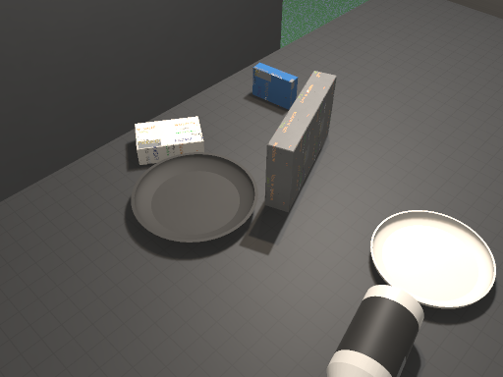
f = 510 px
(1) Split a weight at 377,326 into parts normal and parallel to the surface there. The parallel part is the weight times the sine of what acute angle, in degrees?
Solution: 8
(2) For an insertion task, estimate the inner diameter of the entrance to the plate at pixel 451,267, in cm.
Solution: 13
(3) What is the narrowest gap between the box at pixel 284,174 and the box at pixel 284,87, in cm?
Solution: 5
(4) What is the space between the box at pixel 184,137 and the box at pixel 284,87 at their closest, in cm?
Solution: 12
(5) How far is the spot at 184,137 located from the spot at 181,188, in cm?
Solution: 8
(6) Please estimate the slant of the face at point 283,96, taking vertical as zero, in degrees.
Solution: 0
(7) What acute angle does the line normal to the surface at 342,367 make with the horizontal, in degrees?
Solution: 45
